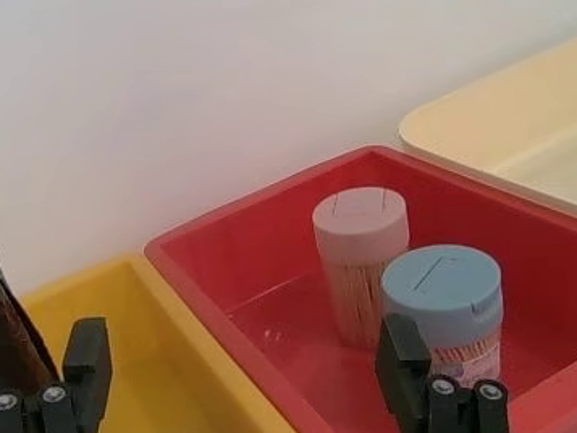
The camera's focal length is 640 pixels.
**Question:** What's the distance from my viewpoint to pixel <256, 280> in centimeters?
**Answer:** 46.8

**Question:** What's the distance from my viewpoint to pixel <270, 411> in centimeters?
**Answer:** 26.5

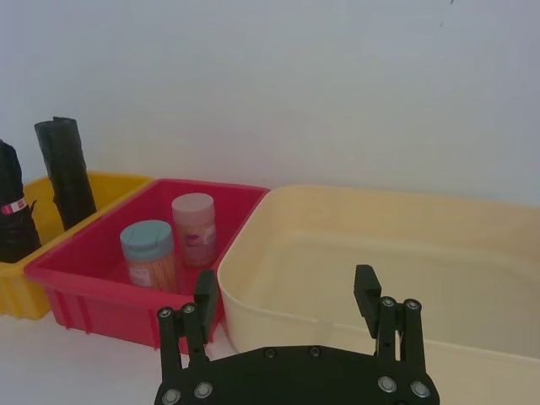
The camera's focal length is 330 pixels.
**Question:** What's the distance from my viewpoint to pixel <361, 237> in centimeters?
**Answer:** 45.4

**Question:** What's the distance from my viewpoint to pixel <434, 307> in centimeters?
**Answer:** 35.6

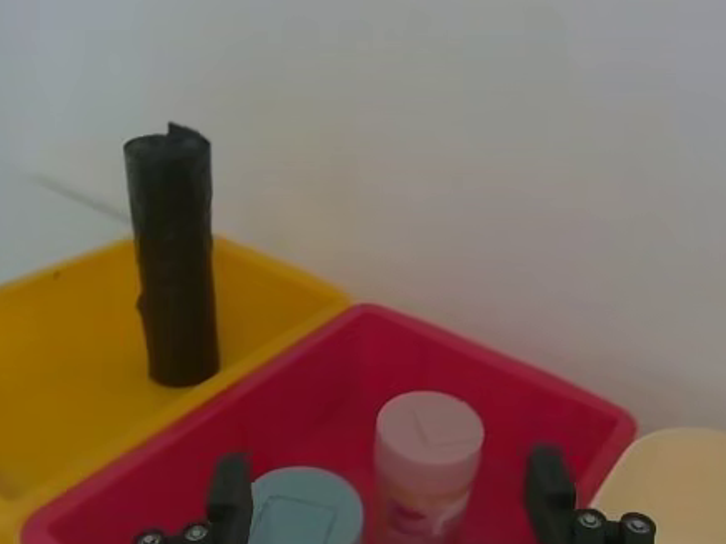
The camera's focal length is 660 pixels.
**Question:** What's the distance from my viewpoint to pixel <305, 258> in centimeters?
**Answer:** 50.4

**Question:** What's the distance from my viewpoint to pixel <453, 536> in centimeters?
**Answer:** 32.0

